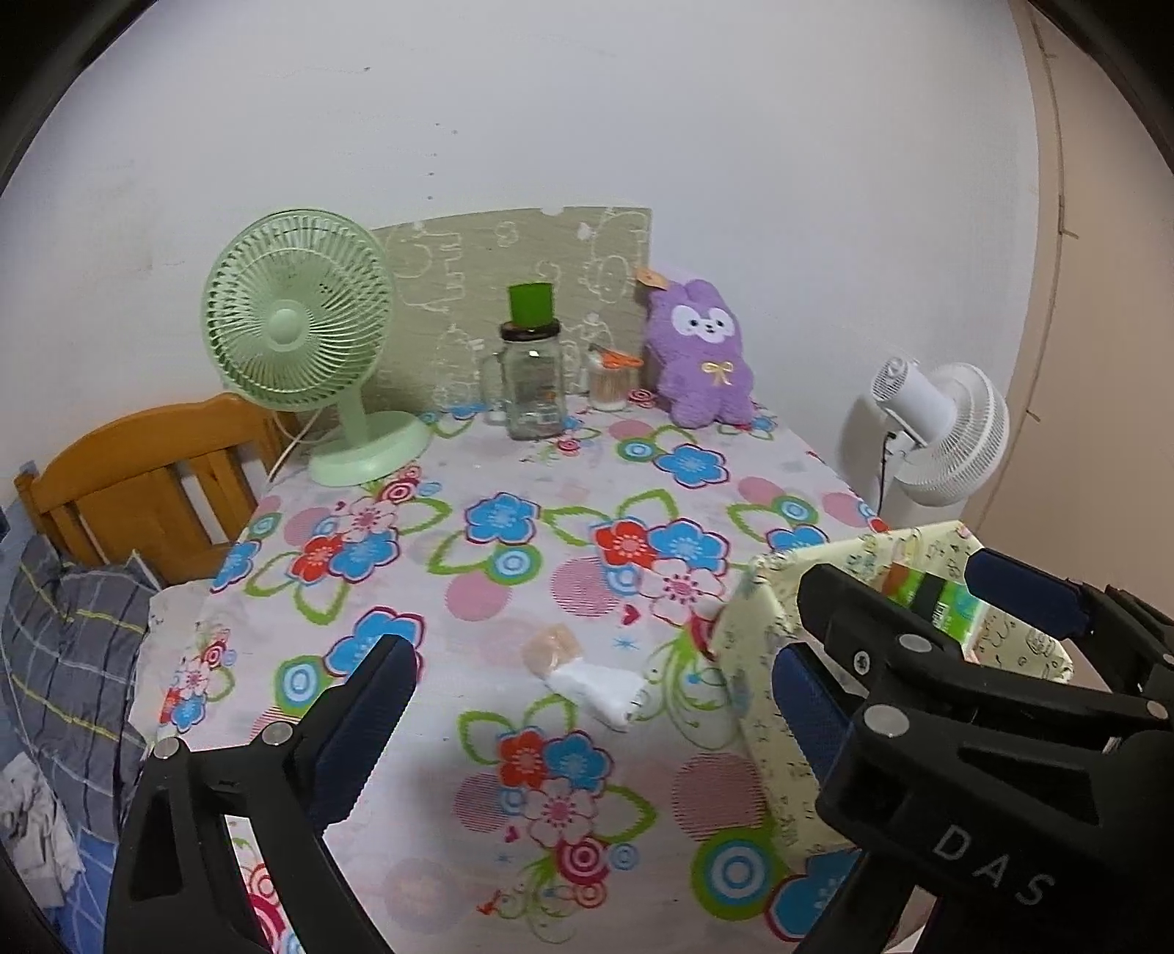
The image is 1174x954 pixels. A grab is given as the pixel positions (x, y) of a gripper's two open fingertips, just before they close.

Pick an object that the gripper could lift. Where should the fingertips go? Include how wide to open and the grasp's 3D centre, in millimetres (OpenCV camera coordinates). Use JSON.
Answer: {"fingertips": [[556, 713], [605, 660]], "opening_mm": 50, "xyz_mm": [-7, 111, 276]}

